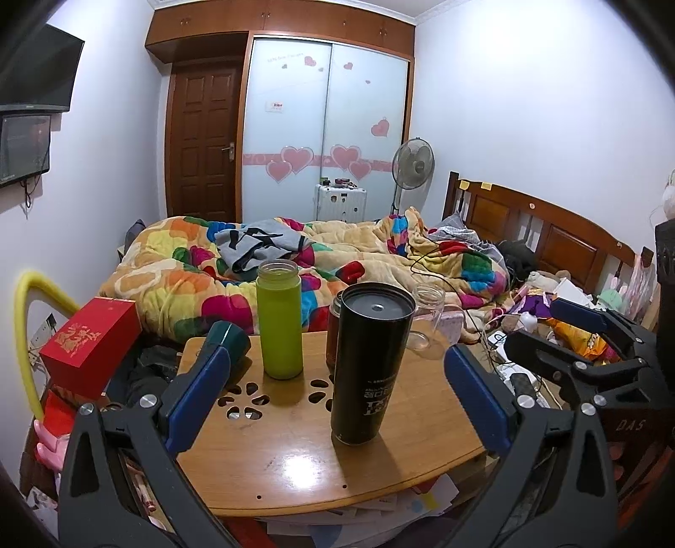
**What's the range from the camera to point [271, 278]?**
It's roughly 323 mm from the lens.

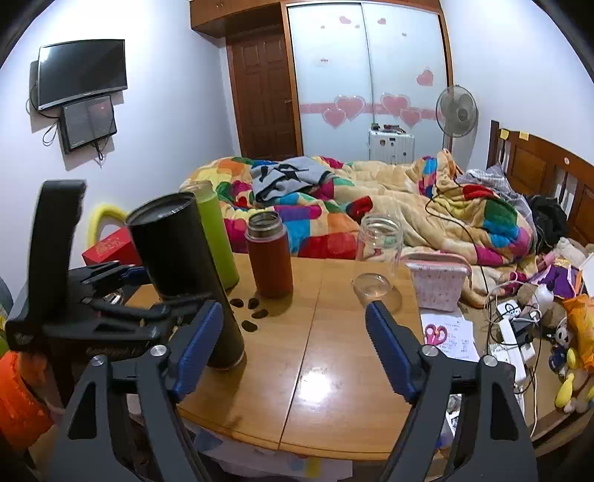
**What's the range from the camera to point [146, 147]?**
It's roughly 1404 mm from the lens.

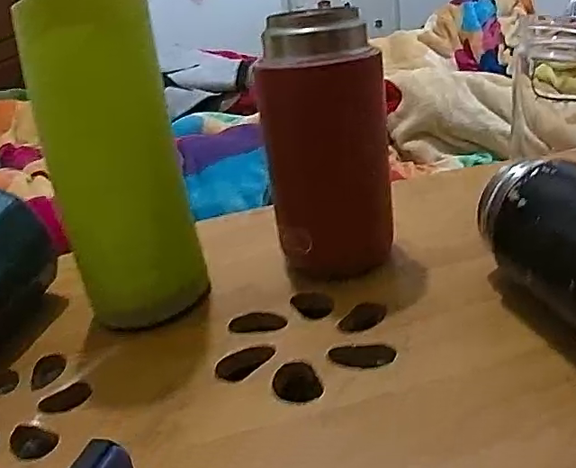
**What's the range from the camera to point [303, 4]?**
It's roughly 1734 mm from the lens.

